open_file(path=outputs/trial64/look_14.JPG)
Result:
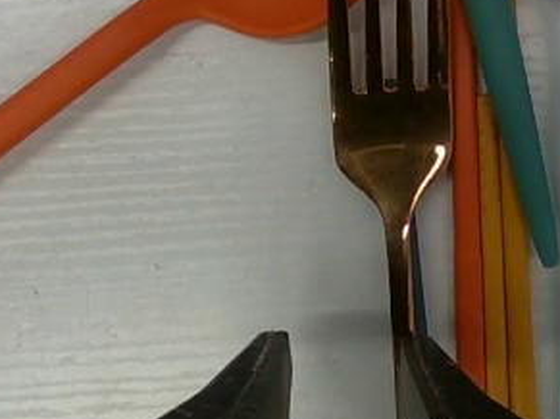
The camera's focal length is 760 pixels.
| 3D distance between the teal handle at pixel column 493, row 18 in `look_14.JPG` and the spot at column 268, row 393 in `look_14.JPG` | 8 cm |
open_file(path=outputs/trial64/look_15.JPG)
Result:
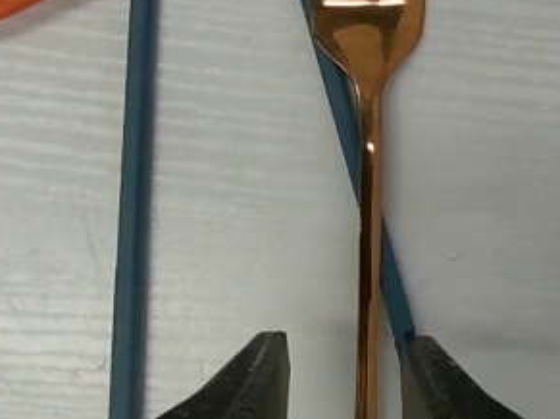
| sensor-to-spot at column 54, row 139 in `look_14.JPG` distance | 16 cm |
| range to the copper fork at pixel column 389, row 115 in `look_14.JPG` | 15 cm |
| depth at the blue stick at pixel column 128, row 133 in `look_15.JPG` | 17 cm |
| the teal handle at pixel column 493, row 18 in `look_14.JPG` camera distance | 14 cm |
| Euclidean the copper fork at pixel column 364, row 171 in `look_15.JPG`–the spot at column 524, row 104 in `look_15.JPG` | 4 cm |
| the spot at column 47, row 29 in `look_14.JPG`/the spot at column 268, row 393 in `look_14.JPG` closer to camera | the spot at column 268, row 393 in `look_14.JPG` |
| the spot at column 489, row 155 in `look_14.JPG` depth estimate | 15 cm |
